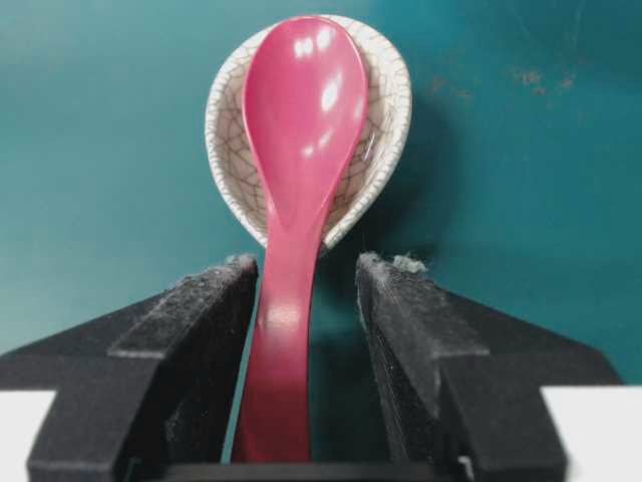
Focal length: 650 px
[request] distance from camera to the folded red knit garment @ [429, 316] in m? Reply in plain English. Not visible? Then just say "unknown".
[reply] unknown
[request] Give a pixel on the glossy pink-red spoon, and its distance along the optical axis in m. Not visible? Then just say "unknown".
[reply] [296, 151], 0.194 metres
